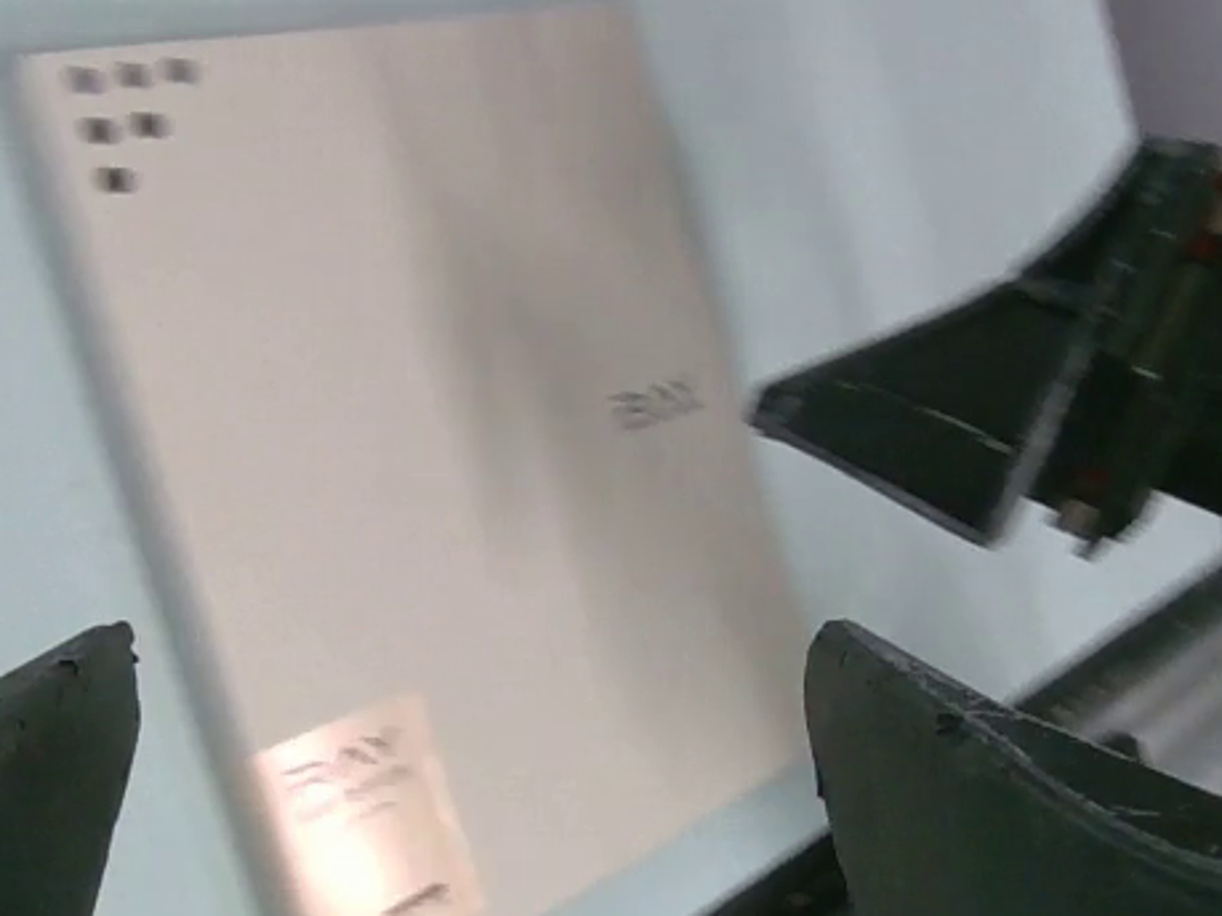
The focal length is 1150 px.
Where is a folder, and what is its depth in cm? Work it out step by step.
Position in the image: (408, 456)
Opposite edges: (315, 30), (567, 899)
Size in pixels = sqrt((567 - 315)^2 + (899 - 30)^2) = 905 px
Physical size ≈ 31.8 cm
Depth = focal length * physical size / size in pixels = 1150 * 31.8 / 905 = 40.4 cm
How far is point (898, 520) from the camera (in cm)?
51.7
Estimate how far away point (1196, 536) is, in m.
0.64
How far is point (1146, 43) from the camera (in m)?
0.64
